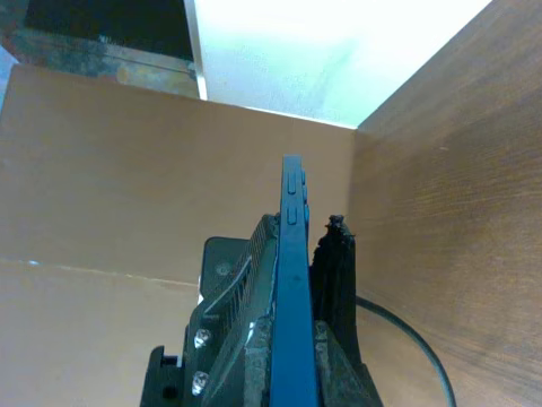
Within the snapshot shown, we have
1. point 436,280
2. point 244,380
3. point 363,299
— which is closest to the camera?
point 244,380

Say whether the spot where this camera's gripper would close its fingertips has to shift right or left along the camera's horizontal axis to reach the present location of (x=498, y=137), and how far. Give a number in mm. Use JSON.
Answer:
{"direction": "right", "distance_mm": 236}

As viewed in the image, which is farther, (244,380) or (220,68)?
(220,68)

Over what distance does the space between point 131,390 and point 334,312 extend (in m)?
0.704

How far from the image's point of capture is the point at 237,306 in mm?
154

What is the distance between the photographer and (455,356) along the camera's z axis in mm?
382

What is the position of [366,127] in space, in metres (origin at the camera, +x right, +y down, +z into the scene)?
(0.212, -0.169, 0.795)

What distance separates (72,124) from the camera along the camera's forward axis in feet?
2.487

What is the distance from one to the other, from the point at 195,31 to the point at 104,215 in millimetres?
386

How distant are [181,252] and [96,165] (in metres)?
0.238

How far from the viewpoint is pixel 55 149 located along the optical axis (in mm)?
747

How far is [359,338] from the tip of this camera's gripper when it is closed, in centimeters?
61.1

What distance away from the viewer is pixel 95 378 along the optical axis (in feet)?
2.295

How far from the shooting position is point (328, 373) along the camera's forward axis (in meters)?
0.065

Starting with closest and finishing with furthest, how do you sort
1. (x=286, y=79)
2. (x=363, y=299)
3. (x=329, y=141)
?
(x=363, y=299), (x=286, y=79), (x=329, y=141)

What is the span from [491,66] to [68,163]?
73.9 cm

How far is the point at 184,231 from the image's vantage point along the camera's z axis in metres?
0.754

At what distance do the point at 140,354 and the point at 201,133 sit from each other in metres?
0.447

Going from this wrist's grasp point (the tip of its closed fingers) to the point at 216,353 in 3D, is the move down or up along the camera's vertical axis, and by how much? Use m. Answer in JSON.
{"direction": "down", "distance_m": 0.025}

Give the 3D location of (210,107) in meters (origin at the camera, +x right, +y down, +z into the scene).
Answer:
(-0.128, -0.205, 0.798)

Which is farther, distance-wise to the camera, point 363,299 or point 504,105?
point 363,299

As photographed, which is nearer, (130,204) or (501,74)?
(501,74)

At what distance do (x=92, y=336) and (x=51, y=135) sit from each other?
15.57 inches

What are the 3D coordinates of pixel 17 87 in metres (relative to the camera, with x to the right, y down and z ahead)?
(-0.499, -0.229, 0.762)

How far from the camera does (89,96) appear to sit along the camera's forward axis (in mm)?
770

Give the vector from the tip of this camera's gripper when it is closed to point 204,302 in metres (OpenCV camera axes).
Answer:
(-0.036, 0.007, 0.064)

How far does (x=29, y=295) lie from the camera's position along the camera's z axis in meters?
0.702
